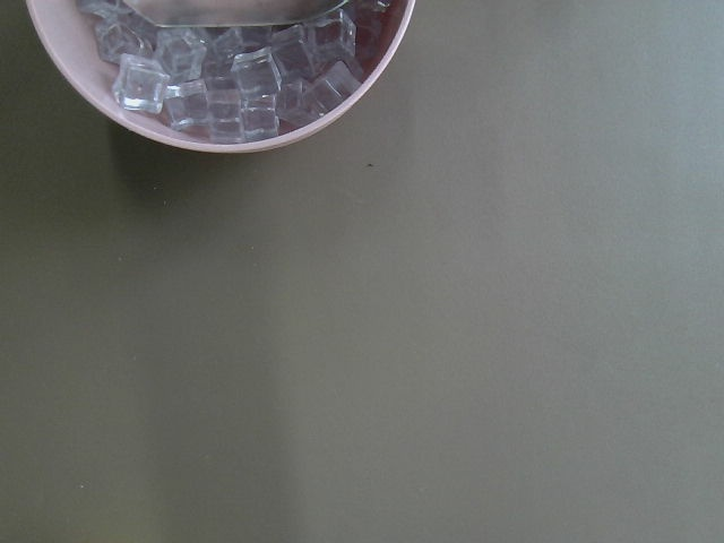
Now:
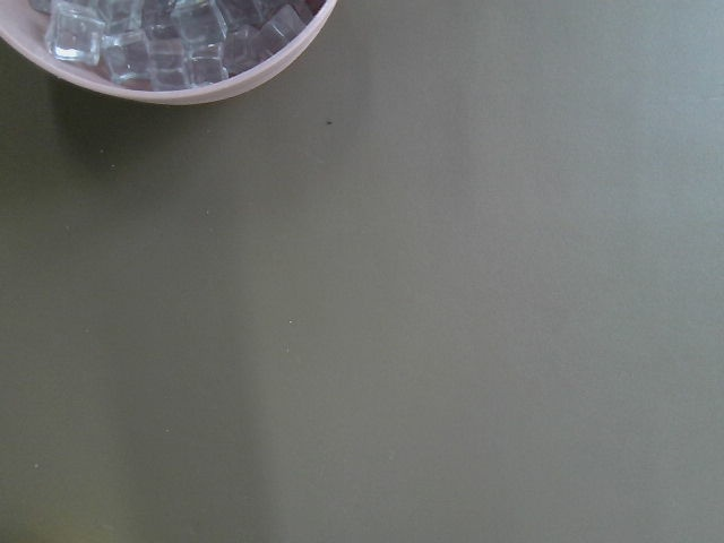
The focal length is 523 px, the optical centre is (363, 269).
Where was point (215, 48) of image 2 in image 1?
[269, 98]
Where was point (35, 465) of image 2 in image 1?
[81, 485]
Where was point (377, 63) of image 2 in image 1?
[417, 110]
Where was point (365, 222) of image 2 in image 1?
[403, 260]
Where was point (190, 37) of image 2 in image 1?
[246, 88]
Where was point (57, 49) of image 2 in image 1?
[125, 99]
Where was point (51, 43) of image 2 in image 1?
[119, 93]
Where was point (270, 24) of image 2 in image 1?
[323, 79]
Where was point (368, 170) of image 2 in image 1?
[406, 211]
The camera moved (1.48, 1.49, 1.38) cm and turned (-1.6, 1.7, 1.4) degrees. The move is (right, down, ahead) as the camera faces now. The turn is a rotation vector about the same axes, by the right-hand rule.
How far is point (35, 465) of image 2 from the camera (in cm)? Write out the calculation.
Same point in image 1: (81, 485)
Lens distortion: small
Without the rotation = (81, 485) rotated by (1.6, -1.7, -1.4) degrees = (69, 478)
Shift in x = 69 - 35 = 34 px
Pixels from centre = 69 - 363 = -294 px
Depth = (focal length * move right - pixels from centre * move ahead) / shift = (523 * 1.48 - (-294) * 1.38) / 34 = (774.04 - (-405.72)) / 34 = 1179.76 / 34 = 34.7 cm
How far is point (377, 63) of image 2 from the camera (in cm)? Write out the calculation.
Same point in image 1: (417, 110)
Lens distortion: small
Without the rotation = (417, 110) rotated by (1.6, -1.7, -1.4) degrees = (398, 93)
Shift in y = 93 - 63 = 30 px
Pixels from centre = 93 - 269 = -176 px
Depth = (focal length * move down - pixels from centre * move ahead) / shift = (523 * 1.49 - (-176) * 1.38) / 30 = (779.27 - (-242.88)) / 30 = 1022.15 / 30 = 34.1 cm
